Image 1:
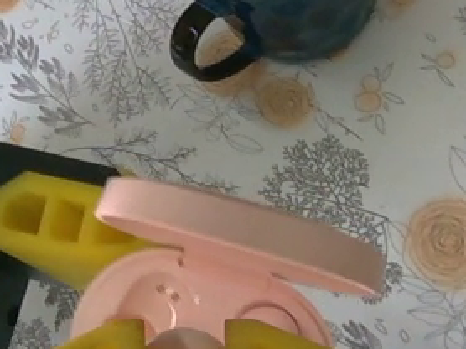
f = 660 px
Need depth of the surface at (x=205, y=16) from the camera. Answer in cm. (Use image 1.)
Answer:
28.6 cm
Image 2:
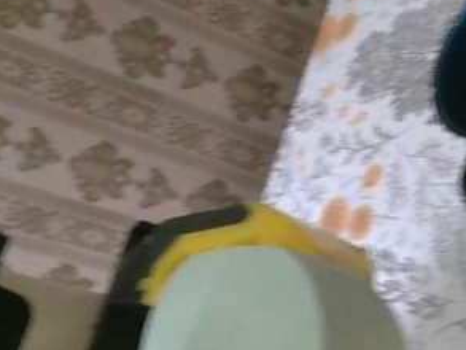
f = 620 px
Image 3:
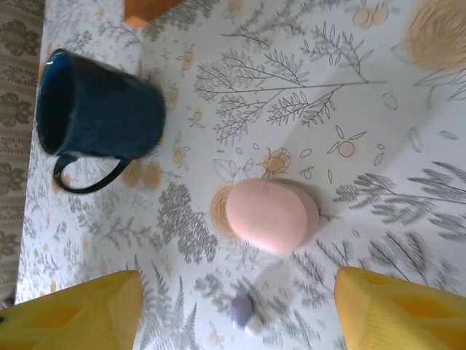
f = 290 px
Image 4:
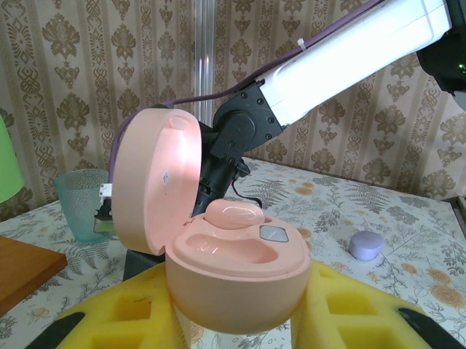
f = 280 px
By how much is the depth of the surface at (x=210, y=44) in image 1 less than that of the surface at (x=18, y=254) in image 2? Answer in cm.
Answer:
29.4 cm
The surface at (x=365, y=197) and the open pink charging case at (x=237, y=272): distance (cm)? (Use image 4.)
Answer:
64.1 cm
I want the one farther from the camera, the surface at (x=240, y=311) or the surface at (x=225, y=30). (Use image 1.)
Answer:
the surface at (x=225, y=30)
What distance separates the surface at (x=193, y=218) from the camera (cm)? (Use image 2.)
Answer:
16.6 cm
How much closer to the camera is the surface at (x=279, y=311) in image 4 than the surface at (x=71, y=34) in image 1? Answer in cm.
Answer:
33.3 cm
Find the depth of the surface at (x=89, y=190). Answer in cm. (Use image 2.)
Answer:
68.6 cm
